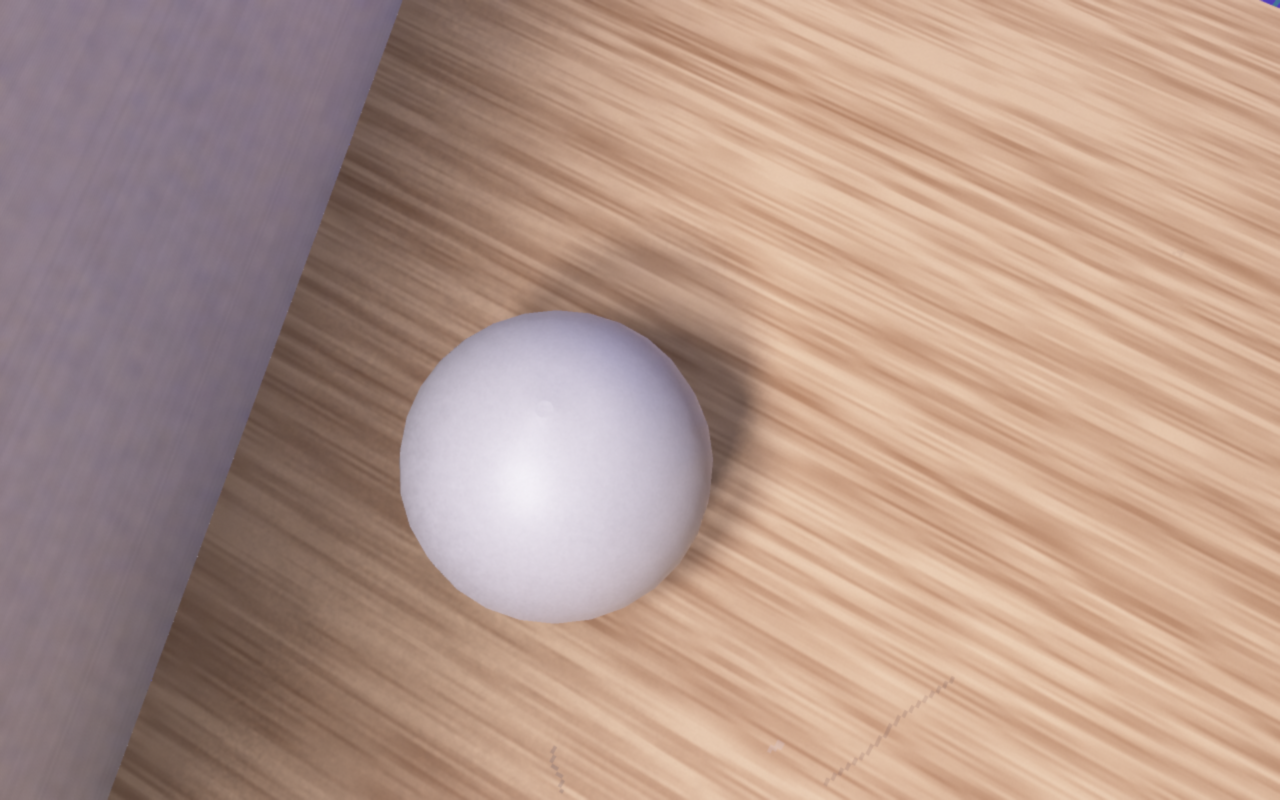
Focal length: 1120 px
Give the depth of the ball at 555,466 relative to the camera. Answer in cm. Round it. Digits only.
18
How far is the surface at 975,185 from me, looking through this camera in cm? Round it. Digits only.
26
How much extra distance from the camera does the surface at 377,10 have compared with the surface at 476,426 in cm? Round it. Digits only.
9
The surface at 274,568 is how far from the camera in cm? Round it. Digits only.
23
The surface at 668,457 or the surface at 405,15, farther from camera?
surface at 405,15
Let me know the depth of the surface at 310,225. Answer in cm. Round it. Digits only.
25
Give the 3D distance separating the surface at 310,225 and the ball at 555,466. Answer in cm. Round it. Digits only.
11
